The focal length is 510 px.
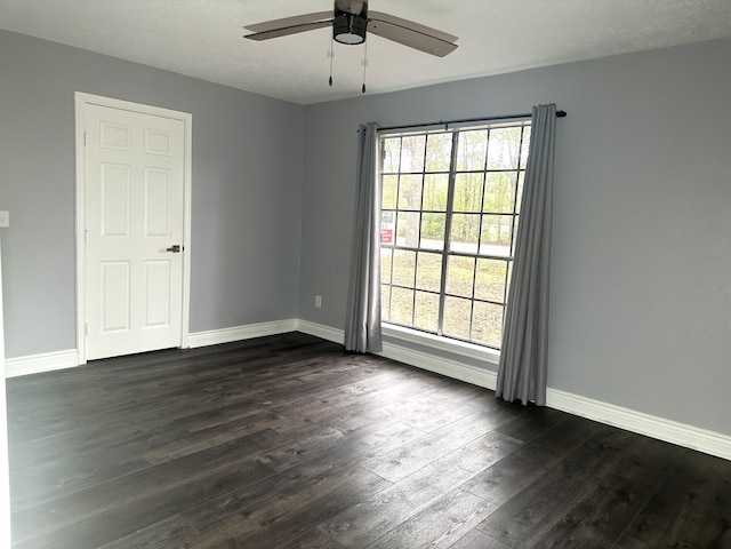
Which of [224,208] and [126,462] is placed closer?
[126,462]

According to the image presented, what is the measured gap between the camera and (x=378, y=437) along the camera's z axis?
10.6 feet

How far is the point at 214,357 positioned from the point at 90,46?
272cm

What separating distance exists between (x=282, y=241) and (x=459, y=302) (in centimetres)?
221

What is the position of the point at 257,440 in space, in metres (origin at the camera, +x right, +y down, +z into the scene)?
(-0.65, 1.00, 3.07)

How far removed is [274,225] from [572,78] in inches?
128

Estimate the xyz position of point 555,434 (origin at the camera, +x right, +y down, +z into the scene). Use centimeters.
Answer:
(126, 105, 339)

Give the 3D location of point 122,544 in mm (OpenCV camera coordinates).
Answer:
(-987, 1098, 2086)

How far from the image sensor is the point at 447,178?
4504mm

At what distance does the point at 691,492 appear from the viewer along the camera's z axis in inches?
108

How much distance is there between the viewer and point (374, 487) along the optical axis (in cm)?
262

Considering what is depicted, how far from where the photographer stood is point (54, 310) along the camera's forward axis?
409cm

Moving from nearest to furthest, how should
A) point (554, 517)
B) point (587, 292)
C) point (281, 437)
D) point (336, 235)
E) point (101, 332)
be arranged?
point (554, 517) < point (281, 437) < point (587, 292) < point (101, 332) < point (336, 235)

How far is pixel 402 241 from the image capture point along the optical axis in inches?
195

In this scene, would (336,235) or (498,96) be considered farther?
(336,235)

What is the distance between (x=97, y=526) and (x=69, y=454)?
77 centimetres

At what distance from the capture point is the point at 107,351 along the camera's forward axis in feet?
14.6

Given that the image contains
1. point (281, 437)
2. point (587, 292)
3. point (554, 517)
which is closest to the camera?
point (554, 517)

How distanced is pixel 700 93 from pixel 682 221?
793mm

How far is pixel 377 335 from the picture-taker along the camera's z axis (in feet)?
16.4

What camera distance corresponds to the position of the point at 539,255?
3.77 meters

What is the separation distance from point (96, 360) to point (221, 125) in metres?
2.43

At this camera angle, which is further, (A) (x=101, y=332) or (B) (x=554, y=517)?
(A) (x=101, y=332)
